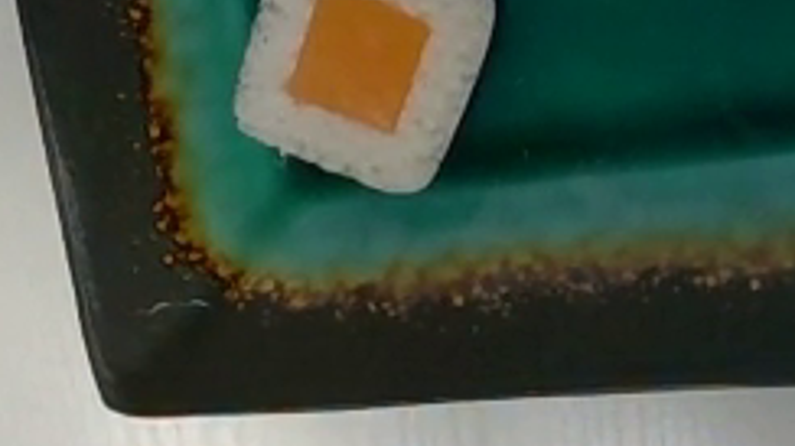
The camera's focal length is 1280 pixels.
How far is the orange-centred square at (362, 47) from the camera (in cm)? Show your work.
True size ≈ 2.1 cm
Endpoints: (340, 114), (378, 0)
Apparent size = √((378 - 340)² + (114 - 0)²) = 120 px
Depth = focal length · true size / apparent size = 1280 · 2.1 / 120 = 22.4 cm
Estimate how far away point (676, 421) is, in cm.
25.9
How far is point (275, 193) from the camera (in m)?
0.255
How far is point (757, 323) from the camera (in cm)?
22.5
